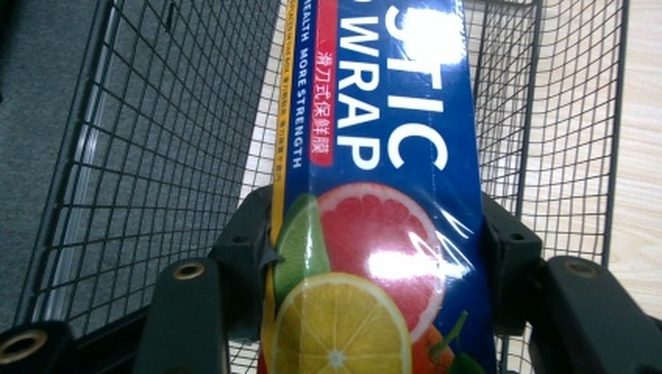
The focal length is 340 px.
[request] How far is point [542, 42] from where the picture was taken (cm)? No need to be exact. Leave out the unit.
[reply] 34
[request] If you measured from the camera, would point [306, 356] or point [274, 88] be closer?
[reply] point [306, 356]
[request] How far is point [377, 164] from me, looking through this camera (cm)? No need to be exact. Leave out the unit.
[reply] 8
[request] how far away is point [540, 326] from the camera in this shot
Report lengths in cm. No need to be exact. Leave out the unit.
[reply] 7
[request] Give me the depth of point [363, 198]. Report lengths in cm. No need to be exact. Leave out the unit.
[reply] 8
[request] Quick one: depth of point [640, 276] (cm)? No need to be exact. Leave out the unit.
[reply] 32
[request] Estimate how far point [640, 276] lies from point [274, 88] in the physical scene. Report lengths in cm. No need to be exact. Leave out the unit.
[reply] 40
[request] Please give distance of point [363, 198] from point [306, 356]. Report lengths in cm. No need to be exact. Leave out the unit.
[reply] 4
